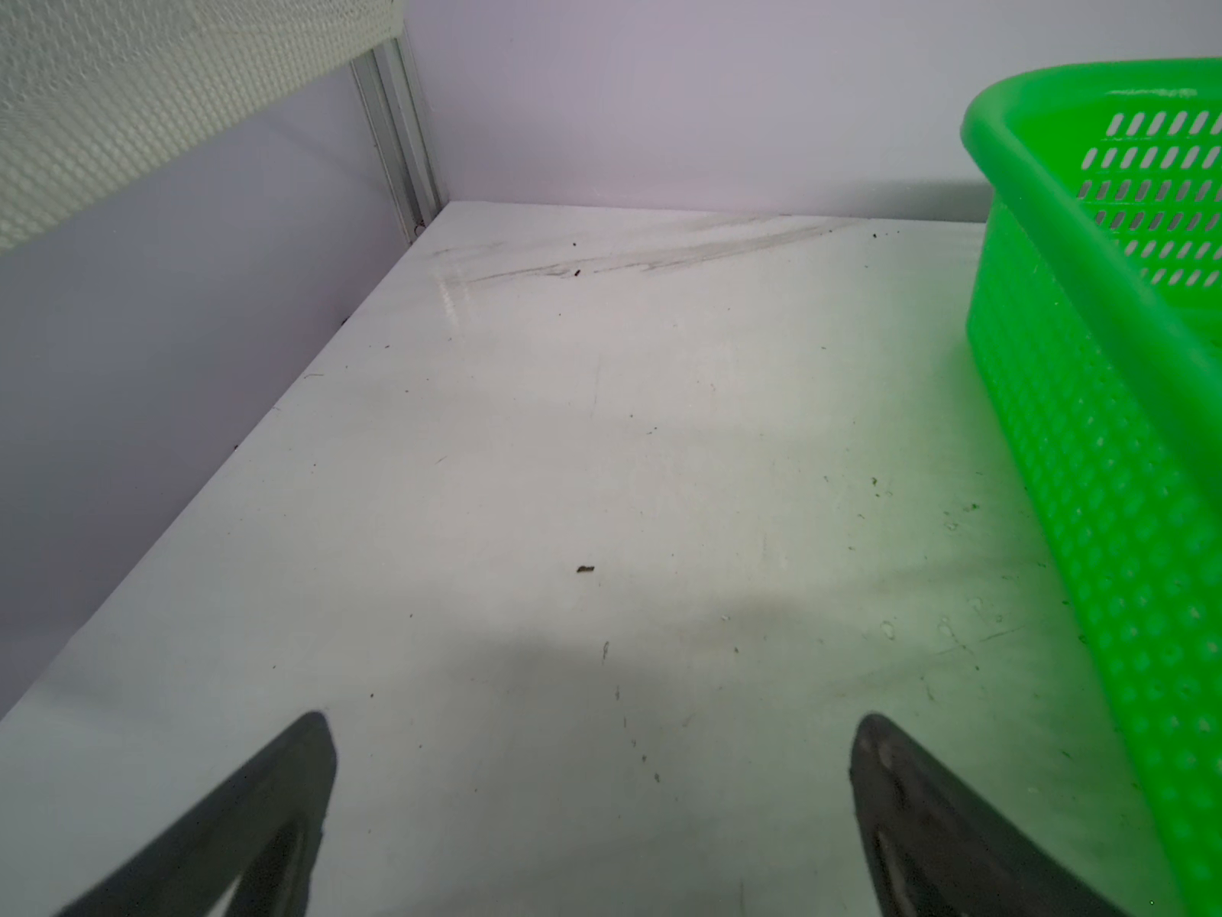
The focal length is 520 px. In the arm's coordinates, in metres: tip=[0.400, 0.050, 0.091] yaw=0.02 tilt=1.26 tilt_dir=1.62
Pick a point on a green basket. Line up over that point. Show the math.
Green basket: at (1148, 491)
Where the gripper would land: (618, 842)
Gap right in the picture ≈ 0.143 m
Gap up in the picture ≈ 0.054 m
Picture right, in the arm's axes = (cos(yaw), sin(yaw)) = (cos(0.02), sin(0.02)) = (1.000, 0.020)
Picture up, in the arm's axes = (-sin(yaw), cos(yaw)) = (-0.020, 1.000)
Move = gap right × picture right + gap up × picture up = 0.143 × (1.000, 0.020) + 0.054 × (-0.020, 1.000) = (0.142, 0.057) m
Goal = tip + move = (0.400, 0.050) + (0.142, 0.057) = (0.542, 0.107) m
Distance to move = √(0.142² + 0.057²) = 0.153 m
Lined up to begin with (within 0.02 m)? 0.153 ≥ 0.02, so no
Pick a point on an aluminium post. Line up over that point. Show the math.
Aluminium post: at (408, 133)
Where the gripper would land: (618, 842)
Gap right in the picture ≈ -0.139 m
Gap up in the picture ≈ 0.411 m
Picture right, in the arm's axes = (cos(yaw), sin(yaw)) = (cos(0.02), sin(0.02)) = (1.000, 0.020)
Picture up, in the arm's axes = (-sin(yaw), cos(yaw)) = (-0.020, 1.000)
Move = gap right × picture right + gap up × picture up = -0.139 × (1.000, 0.020) + 0.411 × (-0.020, 1.000) = (-0.147, 0.408) m
Goal = tip + move = (0.400, 0.050) + (-0.147, 0.408) = (0.253, 0.458) m
Distance to move = √((-0.147)² + 0.408²) = 0.434 m
Lined up to begin with (within 0.02 m)? 0.434 ≥ 0.02, so no
